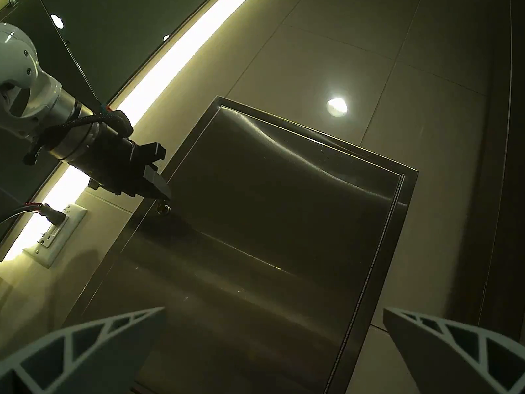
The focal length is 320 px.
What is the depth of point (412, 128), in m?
0.639
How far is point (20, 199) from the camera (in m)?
0.506
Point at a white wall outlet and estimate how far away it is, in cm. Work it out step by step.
Location: (45, 250)
Edge pixels: (35, 260), (75, 204)
Span in the image = sqrt((75 - 35)^2 + (260 - 204)^2) = 69 px
Actual span: about 12.1 cm
Distance from the camera = focal length * actual span / span in the image = 320 * 12.1 / 69 = 56.1 cm
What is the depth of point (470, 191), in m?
0.583
